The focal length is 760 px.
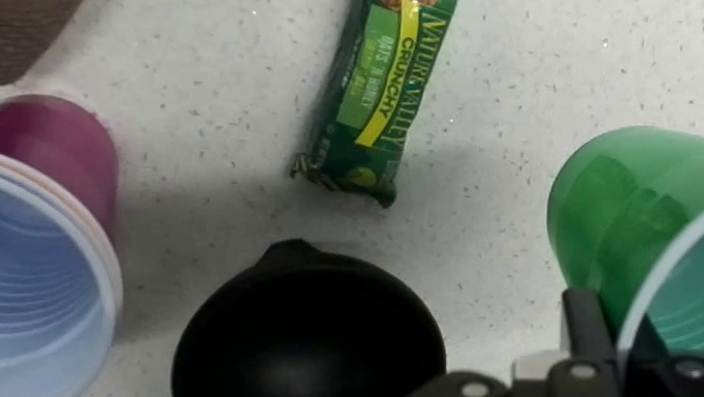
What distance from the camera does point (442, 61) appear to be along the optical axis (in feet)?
1.18

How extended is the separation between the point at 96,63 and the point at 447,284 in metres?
0.20

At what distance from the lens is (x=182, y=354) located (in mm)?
325

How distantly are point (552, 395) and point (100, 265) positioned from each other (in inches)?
6.40

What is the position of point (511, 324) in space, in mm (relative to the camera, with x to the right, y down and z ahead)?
(91, 72, 422)

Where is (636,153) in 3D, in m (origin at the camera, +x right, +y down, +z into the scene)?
(0.080, -0.013, 0.206)

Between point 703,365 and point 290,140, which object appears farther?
point 290,140

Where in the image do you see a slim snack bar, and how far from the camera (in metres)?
(386,59), 0.334 metres

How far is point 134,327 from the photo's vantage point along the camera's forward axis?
39.9cm

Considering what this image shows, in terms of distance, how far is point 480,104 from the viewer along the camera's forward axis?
1.215 feet

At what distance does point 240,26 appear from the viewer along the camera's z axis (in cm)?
34.7

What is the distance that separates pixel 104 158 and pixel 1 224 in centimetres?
4.9

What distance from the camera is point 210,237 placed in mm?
383

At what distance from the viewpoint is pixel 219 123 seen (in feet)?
1.19

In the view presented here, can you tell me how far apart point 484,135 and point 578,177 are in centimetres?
14.8

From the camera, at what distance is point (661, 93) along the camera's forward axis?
37.7 cm

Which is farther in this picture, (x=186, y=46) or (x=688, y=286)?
(x=186, y=46)

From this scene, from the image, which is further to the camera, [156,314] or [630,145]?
[156,314]
